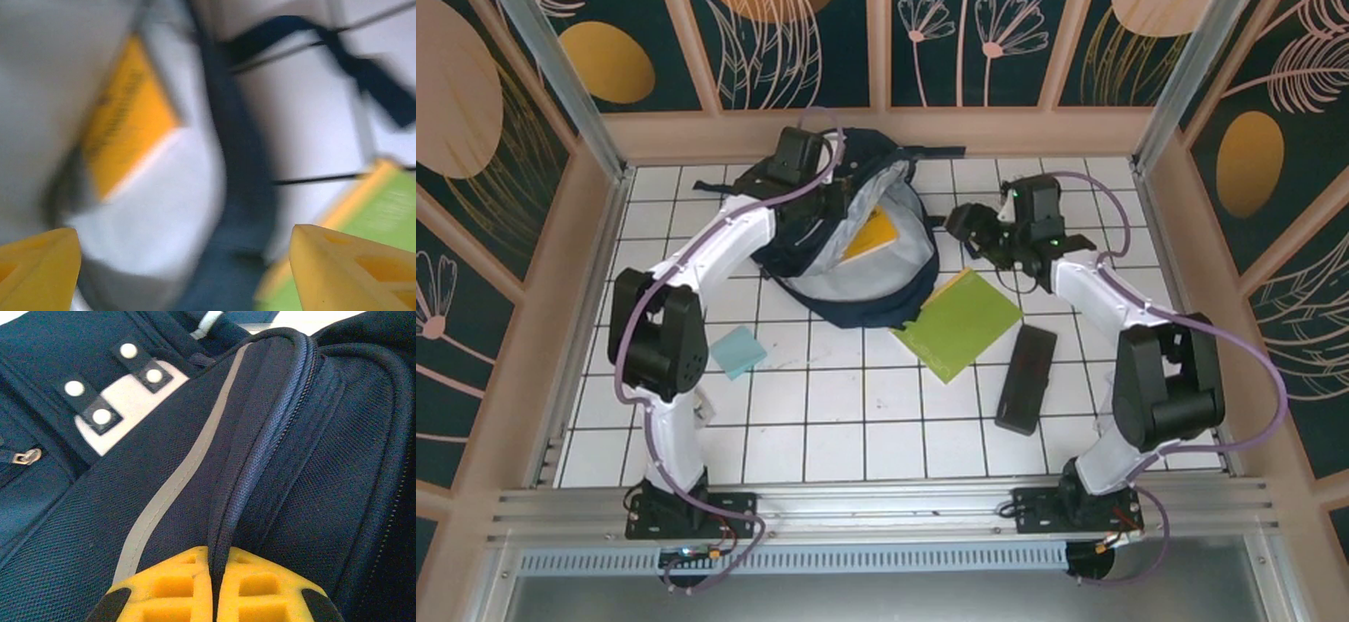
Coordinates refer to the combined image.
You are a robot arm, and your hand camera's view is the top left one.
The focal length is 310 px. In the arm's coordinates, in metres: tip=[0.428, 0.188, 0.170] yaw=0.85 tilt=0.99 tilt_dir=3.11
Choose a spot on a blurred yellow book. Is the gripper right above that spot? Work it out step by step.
Blurred yellow book: pixel (127, 123)
Spot straight below the gripper: (347, 219)
Error right in the image ~ -0.156 m
Error up in the image ~ 0.085 m
Image right, in the arm's axes = (cos(yaw), sin(yaw)) = (cos(0.85), sin(0.85)) = (0.660, 0.751)
Image up, in the arm's axes = (-sin(yaw), cos(yaw)) = (-0.751, 0.660)
Move = error right * image right + error up * image up = -0.156 * (0.660, 0.751) + 0.085 * (-0.751, 0.660) = (-0.167, -0.061) m
New position = tip + move = (0.428, 0.188) + (-0.167, -0.061) = (0.261, 0.127) m
Distance to move = sqrt((-0.167)**2 + (-0.061)**2) = 0.178 m
Lined up (within 0.02 m)? 0.178 >= 0.02, so no
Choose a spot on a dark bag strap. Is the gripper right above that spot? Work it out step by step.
Dark bag strap: pixel (363, 73)
Spot straight below the gripper: (347, 219)
Error right in the image ~ 0.025 m
Error up in the image ~ 0.095 m
Image right, in the arm's axes = (cos(yaw), sin(yaw)) = (cos(0.85), sin(0.85)) = (0.660, 0.751)
Image up, in the arm's axes = (-sin(yaw), cos(yaw)) = (-0.751, 0.660)
Move = error right * image right + error up * image up = 0.025 * (0.660, 0.751) + 0.095 * (-0.751, 0.660) = (-0.055, 0.081) m
New position = tip + move = (0.428, 0.188) + (-0.055, 0.081) = (0.373, 0.269) m
Distance to move = sqrt((-0.055)**2 + 0.081**2) = 0.098 m
Lined up (within 0.02 m)? 0.098 >= 0.02, so no
